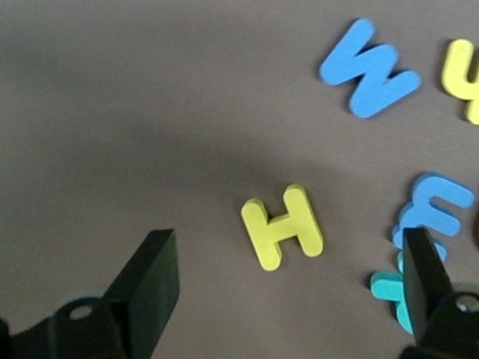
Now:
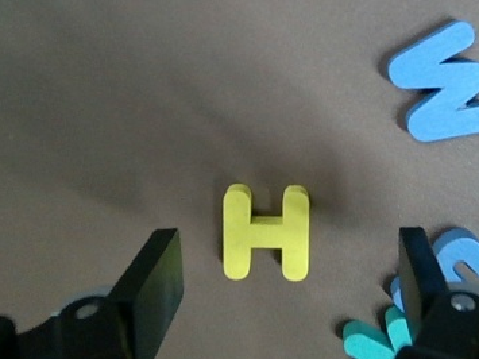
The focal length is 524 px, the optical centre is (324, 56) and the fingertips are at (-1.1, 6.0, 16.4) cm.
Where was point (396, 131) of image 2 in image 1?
[347, 117]
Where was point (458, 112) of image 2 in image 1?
[384, 86]
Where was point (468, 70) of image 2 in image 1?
[380, 52]
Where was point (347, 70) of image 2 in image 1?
[294, 86]
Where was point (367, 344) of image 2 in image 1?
[389, 286]
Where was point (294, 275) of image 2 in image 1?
[314, 252]
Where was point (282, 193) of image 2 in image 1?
[283, 194]
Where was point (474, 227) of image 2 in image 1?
[436, 167]
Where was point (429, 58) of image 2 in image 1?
[347, 55]
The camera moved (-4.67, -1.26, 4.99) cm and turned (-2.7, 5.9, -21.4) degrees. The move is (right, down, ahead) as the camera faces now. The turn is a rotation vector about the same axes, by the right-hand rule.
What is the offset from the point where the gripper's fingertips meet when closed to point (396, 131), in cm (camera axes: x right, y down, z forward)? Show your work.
Match in image 1: (347, 117)
Lens distortion: small
With the camera's turn undone = (347, 117) rotated by (2.7, -5.9, 21.4) degrees = (275, 87)
Disparity in x = 275 - 396 = -121 px
Pixels from centre = 275 - 324 = -49 px
Depth = (focal length * move right - pixels from centre * move ahead) / disparity = (524 * (-4.67) - (-49) * 4.99) / (-121) = (-2447.08 - (-244.51)) / (-121) = -2202.57 / (-121) = 18.2 cm
Right of the camera = (x - centre x) * depth / focal length = (396 - 324) * 18.2 / 524 = 2.5 cm
Down from the camera = (y - centre y) * depth / focal length = (131 - 56) * 18.2 / 524 = 2.6 cm
From the fingertips = (right, down, depth) - fingertips = (2.5, 2.6, 18.2) - (-1.1, 6.0, 16.4) = (3.6, -3.4, 1.8) cm
Would closing now pinch that exact spot? no
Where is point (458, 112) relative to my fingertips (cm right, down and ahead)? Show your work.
Match in image 1: (384, 86)
Lens distortion: small
With the camera's turn undone = (384, 86) rotated by (2.7, -5.9, 21.4) degrees = (321, 71)
Disparity in x = 321 - 458 = -137 px
Pixels from centre = 321 - 324 = -3 px
Depth = (focal length * move right - pixels from centre * move ahead) / disparity = (524 * (-4.67) - (-3) * 4.99) / (-137) = (-2447.08 - (-14.97)) / (-137) = -2432.11 / (-137) = 17.8 cm
Right of the camera = (x - centre x) * depth / focal length = (458 - 324) * 17.8 / 524 = 4.6 cm
Down from the camera = (y - centre y) * depth / focal length = (112 - 56) * 17.8 / 524 = 1.9 cm
From the fingertips = (right, down, depth) - fingertips = (4.6, 1.9, 17.8) - (-1.1, 6.0, 16.4) = (5.7, -4.1, 1.4) cm
Would closing now pinch that exact spot? no
